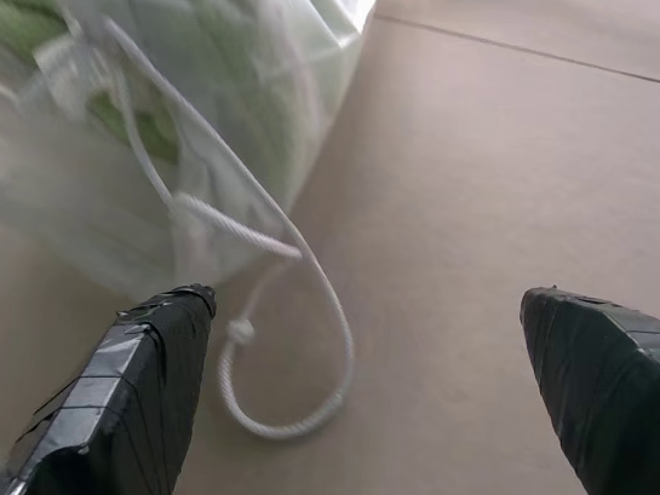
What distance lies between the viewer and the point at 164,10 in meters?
0.116

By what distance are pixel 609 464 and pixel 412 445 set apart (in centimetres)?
6.8

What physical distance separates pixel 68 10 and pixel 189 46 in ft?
0.092

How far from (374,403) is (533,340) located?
0.057 m

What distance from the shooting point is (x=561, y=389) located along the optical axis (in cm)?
8.6

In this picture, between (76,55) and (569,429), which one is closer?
(569,429)

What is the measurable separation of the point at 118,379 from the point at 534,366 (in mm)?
80

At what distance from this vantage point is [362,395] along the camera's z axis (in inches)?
5.60

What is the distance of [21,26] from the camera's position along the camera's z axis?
12.2 cm

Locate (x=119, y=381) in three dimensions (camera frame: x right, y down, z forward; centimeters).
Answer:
(-2.8, 1.8, 6.1)

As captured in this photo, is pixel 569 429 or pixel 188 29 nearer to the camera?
pixel 569 429

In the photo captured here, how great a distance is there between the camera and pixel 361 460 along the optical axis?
0.428ft

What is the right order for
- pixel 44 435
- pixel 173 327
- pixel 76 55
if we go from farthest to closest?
pixel 76 55 → pixel 173 327 → pixel 44 435

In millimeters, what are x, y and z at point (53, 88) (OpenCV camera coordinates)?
(-71, -41, 121)

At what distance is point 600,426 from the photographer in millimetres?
73

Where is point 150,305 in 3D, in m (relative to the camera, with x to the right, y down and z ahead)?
(-0.031, 0.010, 0.081)

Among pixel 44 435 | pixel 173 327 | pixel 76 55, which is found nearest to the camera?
pixel 44 435

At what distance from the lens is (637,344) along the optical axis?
0.069 m

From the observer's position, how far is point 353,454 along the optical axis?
0.131m

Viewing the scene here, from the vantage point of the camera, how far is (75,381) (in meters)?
0.061

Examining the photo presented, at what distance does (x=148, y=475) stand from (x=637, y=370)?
70mm

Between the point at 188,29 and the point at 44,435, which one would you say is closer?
the point at 44,435

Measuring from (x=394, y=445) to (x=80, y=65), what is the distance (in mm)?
130
